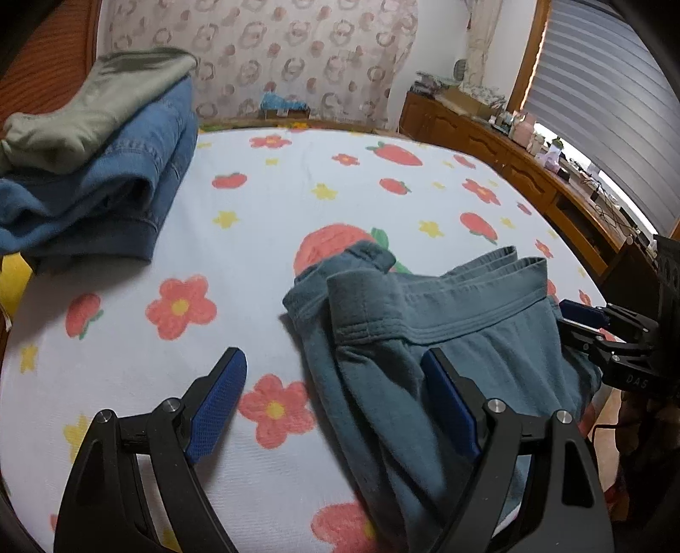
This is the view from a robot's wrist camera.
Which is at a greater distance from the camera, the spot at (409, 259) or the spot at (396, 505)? spot at (409, 259)
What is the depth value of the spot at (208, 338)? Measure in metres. 0.122
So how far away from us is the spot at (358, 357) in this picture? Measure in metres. 0.108
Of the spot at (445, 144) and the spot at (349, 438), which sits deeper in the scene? spot at (445, 144)
